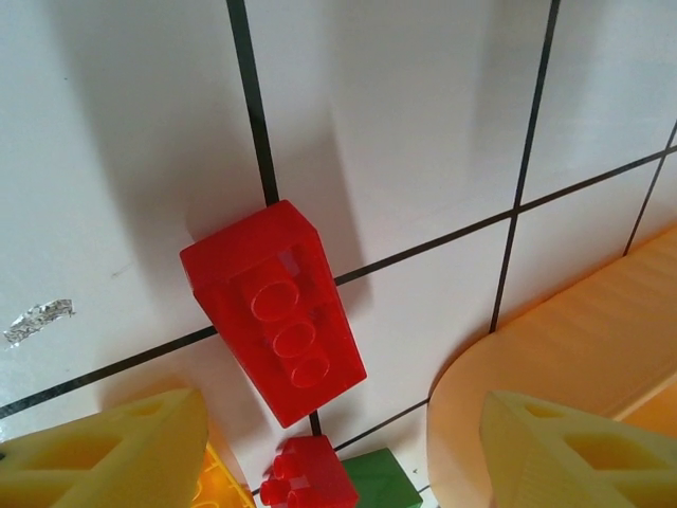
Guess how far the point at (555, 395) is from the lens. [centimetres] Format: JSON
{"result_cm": 16}

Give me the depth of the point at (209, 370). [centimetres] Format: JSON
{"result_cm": 14}

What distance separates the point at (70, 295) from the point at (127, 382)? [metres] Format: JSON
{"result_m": 0.03}

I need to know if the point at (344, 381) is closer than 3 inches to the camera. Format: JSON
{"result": false}

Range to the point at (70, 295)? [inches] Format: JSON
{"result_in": 4}

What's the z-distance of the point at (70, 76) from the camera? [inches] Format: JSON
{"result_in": 3}

